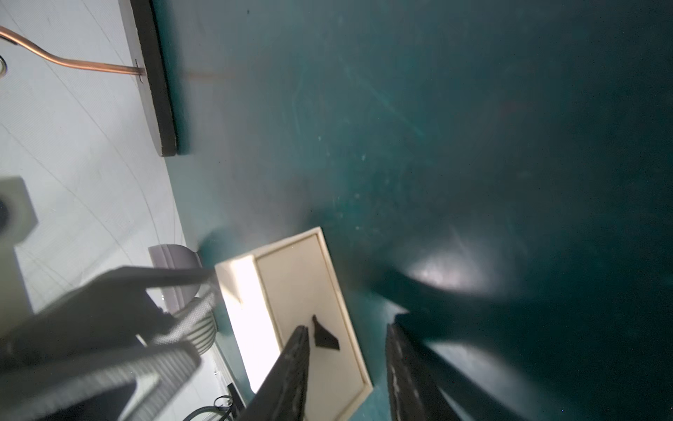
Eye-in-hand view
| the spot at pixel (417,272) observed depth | 8.4 cm. |
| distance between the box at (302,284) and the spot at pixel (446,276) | 5.9 cm. |
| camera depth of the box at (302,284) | 10.5 cm. |
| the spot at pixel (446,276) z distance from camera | 7.6 cm. |
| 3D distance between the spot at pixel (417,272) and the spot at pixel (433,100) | 5.3 cm. |
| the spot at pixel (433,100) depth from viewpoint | 6.8 cm. |
